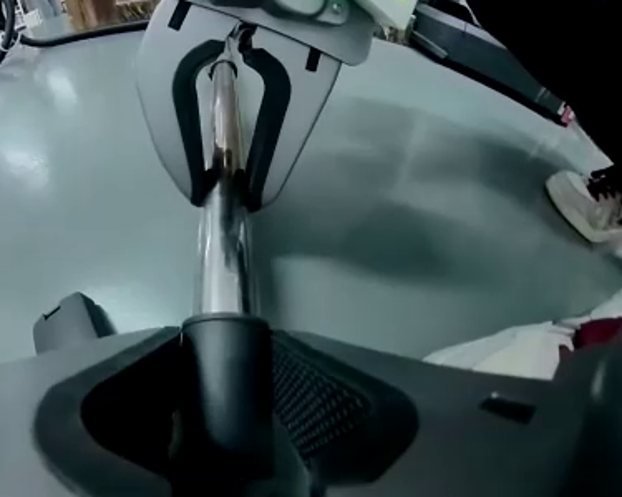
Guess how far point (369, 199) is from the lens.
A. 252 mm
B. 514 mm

A

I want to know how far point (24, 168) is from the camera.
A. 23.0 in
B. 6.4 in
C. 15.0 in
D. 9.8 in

B

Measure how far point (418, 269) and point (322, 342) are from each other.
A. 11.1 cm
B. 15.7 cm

B

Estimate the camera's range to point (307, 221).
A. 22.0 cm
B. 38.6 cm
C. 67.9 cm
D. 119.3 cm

A

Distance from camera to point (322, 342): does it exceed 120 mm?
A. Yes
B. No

B

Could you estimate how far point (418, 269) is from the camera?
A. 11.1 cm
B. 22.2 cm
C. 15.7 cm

B

